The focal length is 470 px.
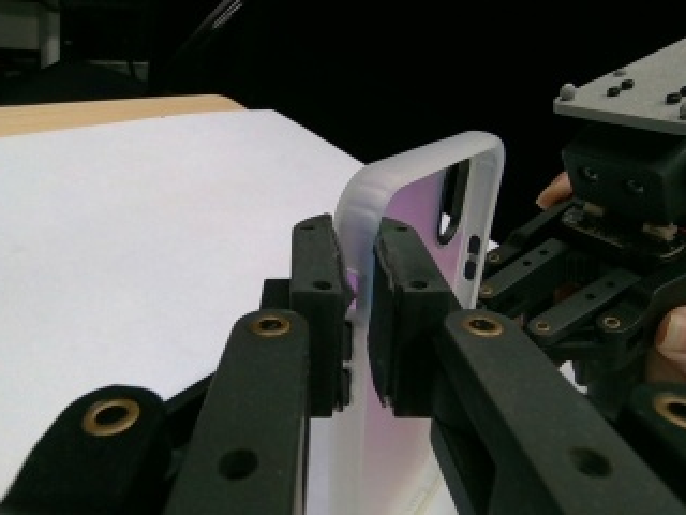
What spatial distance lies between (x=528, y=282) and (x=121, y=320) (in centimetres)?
23.0

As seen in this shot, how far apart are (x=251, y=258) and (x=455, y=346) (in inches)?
12.47

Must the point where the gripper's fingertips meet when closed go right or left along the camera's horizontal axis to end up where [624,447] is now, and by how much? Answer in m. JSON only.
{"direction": "right", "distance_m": 0.027}

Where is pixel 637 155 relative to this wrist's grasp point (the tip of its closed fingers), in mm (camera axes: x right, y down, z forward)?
(100, -44, 55)

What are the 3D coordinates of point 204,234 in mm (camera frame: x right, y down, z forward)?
(-114, -19, 378)

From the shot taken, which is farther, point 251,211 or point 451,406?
point 251,211

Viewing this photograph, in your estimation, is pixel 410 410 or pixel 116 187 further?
pixel 116 187

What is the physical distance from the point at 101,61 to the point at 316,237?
250.1 centimetres

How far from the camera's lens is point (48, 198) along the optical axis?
0.342 m

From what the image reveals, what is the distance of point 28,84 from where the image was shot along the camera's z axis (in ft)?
2.969

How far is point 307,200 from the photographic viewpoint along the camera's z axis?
485 mm

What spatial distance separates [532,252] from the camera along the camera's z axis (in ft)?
0.688

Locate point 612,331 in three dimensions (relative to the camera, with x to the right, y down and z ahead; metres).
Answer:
(0.092, 0.025, 0.164)

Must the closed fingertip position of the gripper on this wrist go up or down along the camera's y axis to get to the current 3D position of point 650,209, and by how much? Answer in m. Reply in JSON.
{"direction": "up", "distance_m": 0.025}

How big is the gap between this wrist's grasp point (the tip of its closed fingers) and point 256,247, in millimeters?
287

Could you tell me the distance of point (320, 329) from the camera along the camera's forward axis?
0.084m

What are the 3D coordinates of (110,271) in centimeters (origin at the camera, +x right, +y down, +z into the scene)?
(-15.8, 0.9, 30.7)

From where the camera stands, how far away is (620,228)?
0.644ft

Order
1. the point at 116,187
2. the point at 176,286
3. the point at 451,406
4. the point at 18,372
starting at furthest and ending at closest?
the point at 116,187 > the point at 176,286 > the point at 18,372 > the point at 451,406

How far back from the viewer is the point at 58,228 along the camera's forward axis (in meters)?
0.322

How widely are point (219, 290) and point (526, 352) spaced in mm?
287

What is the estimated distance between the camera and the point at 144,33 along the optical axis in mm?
2193

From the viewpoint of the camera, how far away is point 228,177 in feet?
1.530

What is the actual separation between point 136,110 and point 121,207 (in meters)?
0.245

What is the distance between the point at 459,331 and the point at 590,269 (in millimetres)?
155

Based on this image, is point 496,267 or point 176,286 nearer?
point 496,267

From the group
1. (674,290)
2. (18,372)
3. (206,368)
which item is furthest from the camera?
(206,368)
